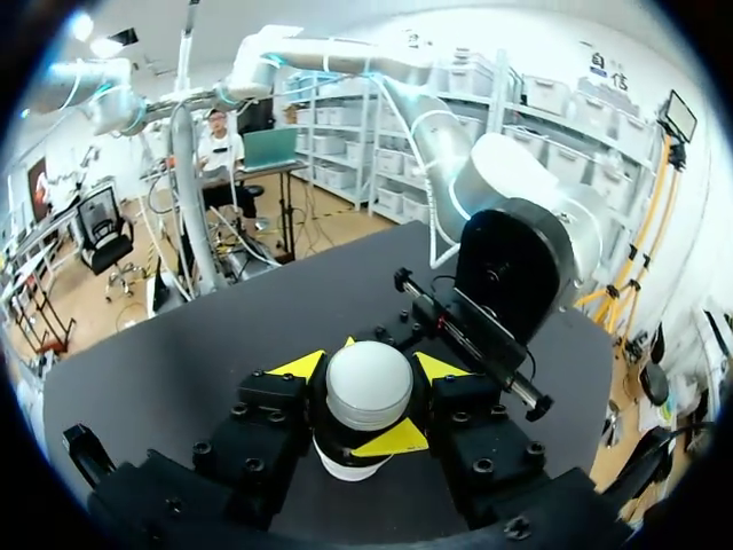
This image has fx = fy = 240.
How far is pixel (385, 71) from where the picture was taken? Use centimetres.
Looks like 40.2 centimetres.

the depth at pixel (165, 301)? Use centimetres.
Maybe 91.1 centimetres.

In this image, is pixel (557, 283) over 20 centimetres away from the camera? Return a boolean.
false

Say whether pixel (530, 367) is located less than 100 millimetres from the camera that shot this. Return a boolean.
false

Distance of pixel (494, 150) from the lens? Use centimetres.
Roughly 23.0 centimetres from the viewpoint.

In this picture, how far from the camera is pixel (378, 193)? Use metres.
Close to 2.422 metres.

